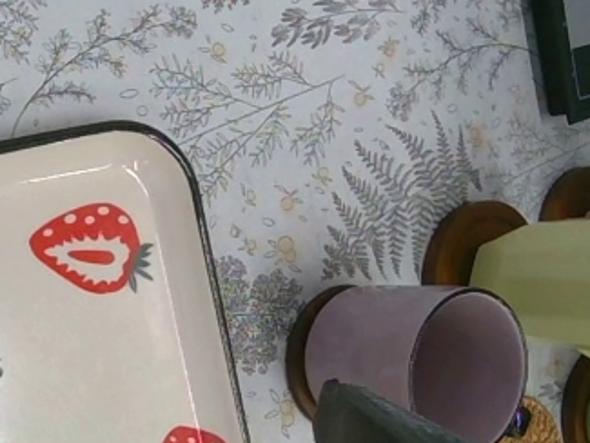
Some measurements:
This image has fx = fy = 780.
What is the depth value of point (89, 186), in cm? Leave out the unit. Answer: 38.8
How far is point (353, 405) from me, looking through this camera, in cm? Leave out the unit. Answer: 13.5
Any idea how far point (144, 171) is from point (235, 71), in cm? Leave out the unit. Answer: 8.9
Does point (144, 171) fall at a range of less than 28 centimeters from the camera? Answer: no
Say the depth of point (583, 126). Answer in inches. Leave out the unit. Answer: 26.2
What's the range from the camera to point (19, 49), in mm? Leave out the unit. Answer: 373
